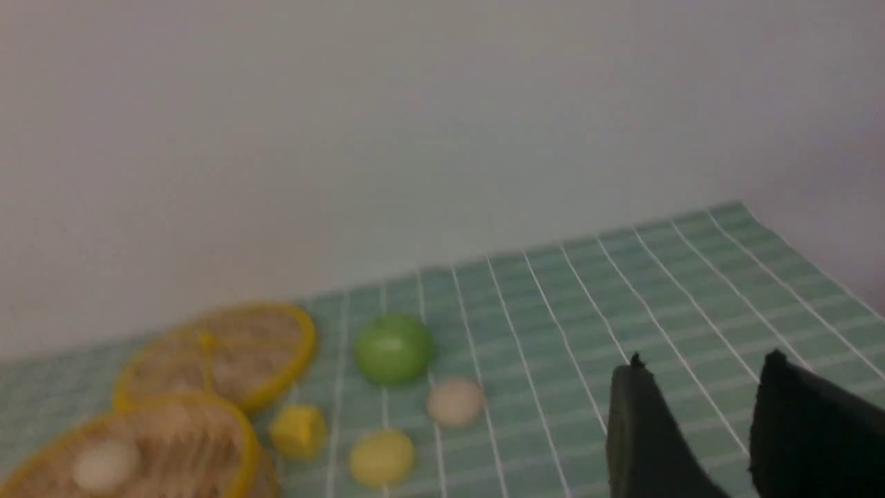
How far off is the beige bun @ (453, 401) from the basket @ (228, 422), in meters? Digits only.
0.207

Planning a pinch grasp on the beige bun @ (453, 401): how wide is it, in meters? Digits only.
0.055

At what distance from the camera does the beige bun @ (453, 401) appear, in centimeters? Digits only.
58.2

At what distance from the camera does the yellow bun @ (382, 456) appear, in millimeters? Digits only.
536

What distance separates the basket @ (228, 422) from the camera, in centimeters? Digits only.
57.6

